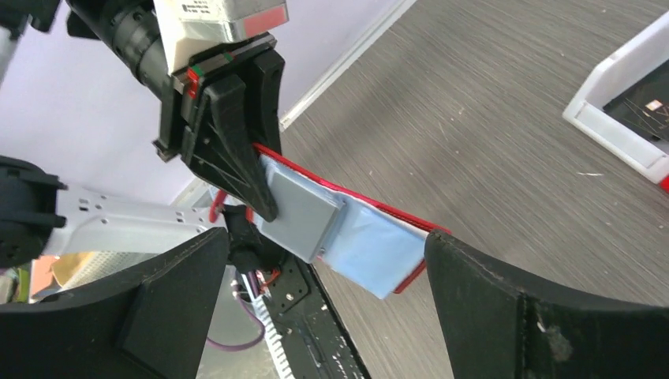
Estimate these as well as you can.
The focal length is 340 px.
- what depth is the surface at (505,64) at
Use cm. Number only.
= 49.8
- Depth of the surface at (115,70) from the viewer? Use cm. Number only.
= 56.7
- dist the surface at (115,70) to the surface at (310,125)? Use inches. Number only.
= 13.6
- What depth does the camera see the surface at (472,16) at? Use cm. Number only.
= 55.3
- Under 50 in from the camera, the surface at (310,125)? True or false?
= True
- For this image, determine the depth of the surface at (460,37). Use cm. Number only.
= 55.2
